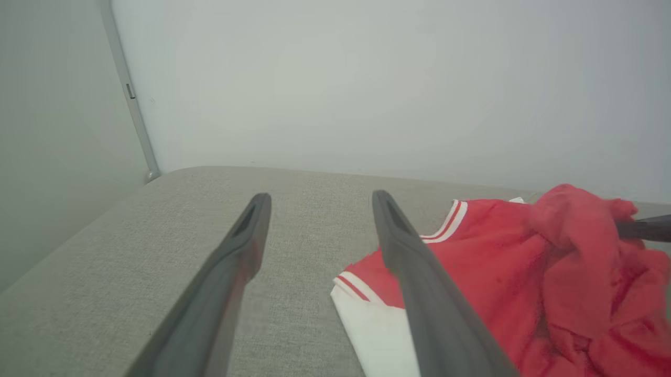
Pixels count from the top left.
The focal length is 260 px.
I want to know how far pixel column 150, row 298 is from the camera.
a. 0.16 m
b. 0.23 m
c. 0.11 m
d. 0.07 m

b.

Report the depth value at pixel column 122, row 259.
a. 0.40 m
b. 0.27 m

b.

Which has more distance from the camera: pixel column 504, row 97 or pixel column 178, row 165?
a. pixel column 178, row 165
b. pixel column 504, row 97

a.

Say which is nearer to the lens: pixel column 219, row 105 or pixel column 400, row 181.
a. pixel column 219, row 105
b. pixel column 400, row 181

b.

